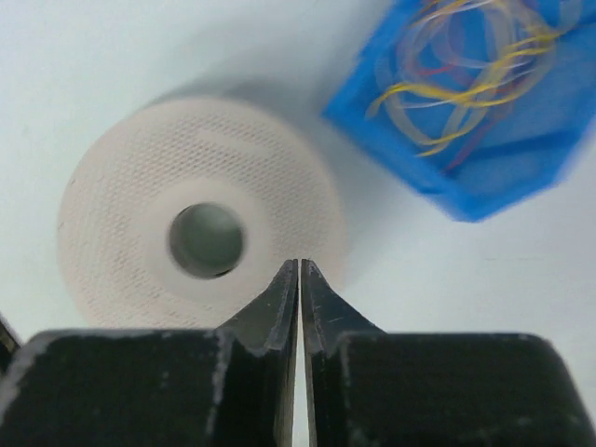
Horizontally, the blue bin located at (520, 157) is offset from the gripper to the right.
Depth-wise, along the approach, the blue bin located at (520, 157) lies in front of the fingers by 13.0 centimeters.
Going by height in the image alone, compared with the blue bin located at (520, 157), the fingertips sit lower.
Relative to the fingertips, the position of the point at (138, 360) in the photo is lower.
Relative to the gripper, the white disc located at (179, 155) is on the left.
